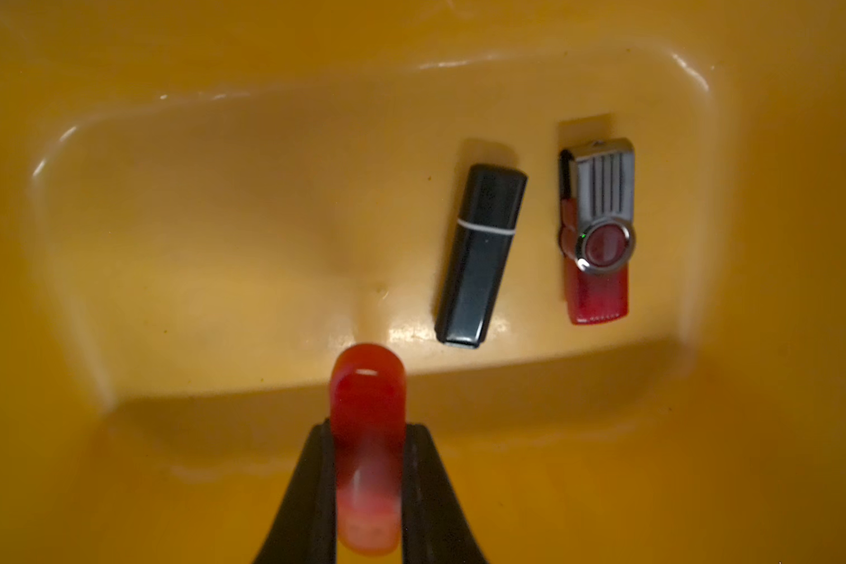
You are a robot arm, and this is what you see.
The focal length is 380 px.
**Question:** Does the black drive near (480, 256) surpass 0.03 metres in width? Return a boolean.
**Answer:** False

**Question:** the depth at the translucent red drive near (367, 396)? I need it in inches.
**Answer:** Looks like 3.1 inches.

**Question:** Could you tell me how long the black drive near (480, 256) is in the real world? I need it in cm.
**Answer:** Around 5.7 centimetres long.

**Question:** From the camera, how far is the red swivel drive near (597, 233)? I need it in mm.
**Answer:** Approximately 112 millimetres.

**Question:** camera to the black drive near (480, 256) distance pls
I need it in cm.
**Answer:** It's roughly 11.5 centimetres from the lens.

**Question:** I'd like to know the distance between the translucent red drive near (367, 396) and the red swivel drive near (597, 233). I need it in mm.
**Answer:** It's about 82 millimetres.

